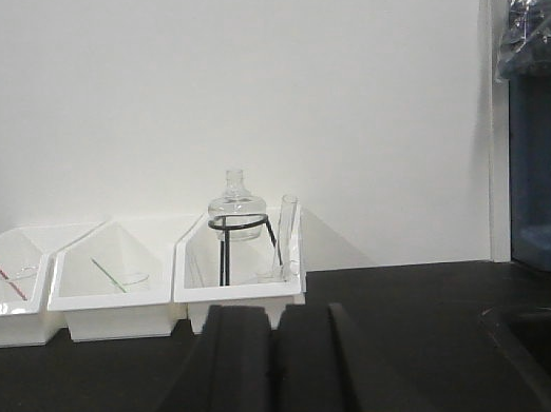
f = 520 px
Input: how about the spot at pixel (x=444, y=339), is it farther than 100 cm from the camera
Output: no
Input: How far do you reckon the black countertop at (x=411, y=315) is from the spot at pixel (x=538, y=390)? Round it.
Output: approximately 19 cm
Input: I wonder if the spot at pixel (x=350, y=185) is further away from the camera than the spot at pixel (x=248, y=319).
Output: yes
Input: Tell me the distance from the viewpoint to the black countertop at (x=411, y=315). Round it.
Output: approximately 64 cm
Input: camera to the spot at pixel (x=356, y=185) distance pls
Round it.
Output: approximately 80 cm
